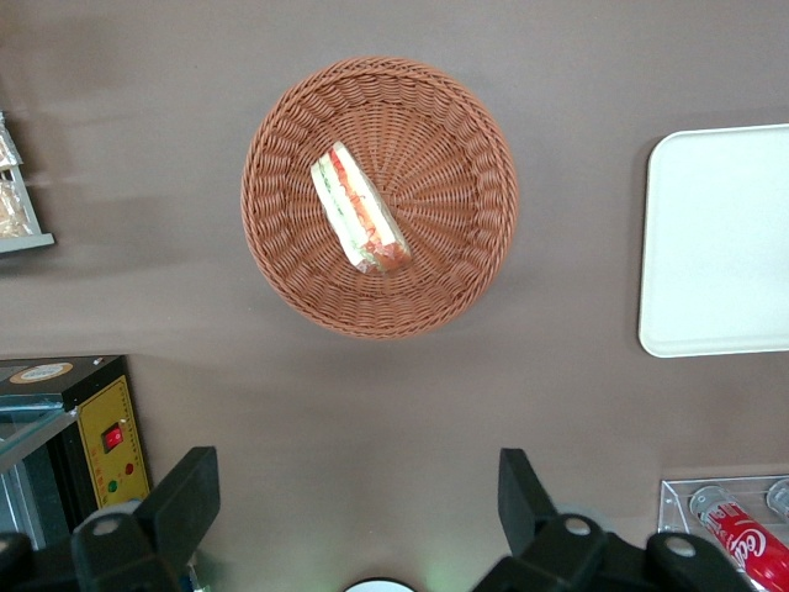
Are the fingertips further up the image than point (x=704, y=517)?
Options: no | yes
yes
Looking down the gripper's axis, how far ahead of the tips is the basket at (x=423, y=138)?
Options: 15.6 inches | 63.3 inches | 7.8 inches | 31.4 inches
15.6 inches
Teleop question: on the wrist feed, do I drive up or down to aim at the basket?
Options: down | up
up
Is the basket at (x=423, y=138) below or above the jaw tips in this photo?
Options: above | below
above
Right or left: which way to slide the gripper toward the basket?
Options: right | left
right
